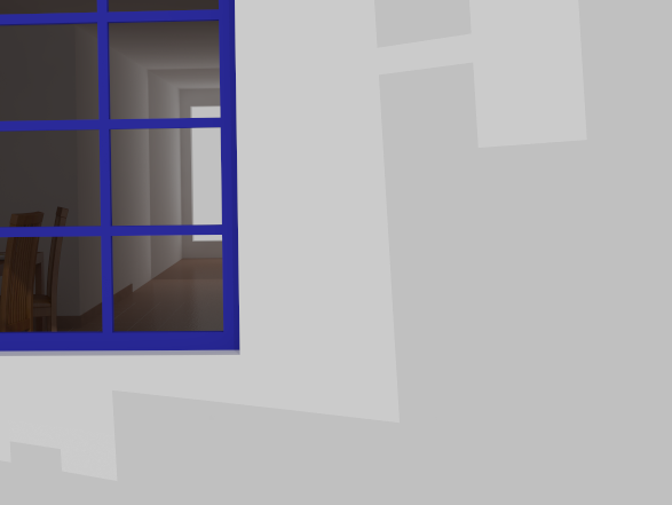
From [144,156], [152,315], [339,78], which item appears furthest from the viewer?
[144,156]

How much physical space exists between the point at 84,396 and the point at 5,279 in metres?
2.50

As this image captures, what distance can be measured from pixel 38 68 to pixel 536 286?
6.09 meters

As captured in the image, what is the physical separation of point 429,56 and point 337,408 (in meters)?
1.10

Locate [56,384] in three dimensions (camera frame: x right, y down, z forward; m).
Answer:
(-0.86, 0.41, 3.11)

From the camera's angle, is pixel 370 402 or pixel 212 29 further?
pixel 212 29

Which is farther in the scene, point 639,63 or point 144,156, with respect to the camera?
point 144,156

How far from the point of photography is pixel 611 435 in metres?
3.16

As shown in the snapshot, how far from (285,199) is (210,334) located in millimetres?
498

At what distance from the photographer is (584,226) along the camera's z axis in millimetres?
3109

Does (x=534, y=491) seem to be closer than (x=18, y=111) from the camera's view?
Yes

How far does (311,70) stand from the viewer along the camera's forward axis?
3.05 meters

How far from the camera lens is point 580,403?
3.15 meters

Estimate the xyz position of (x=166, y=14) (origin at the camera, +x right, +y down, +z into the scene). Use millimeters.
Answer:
(-529, -744, 3109)

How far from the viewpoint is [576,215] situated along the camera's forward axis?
10.2 ft

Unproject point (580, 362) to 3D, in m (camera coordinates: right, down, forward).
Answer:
(0.73, 0.33, 3.14)

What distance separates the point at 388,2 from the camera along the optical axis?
304 cm

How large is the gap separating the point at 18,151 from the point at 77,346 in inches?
214

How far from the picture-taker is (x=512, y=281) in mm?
3117

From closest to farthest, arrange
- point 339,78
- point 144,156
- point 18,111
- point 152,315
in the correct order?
point 339,78, point 18,111, point 152,315, point 144,156

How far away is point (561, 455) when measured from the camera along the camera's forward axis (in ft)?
10.4

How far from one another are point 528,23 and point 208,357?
1.40 metres

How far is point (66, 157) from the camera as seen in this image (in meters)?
8.20
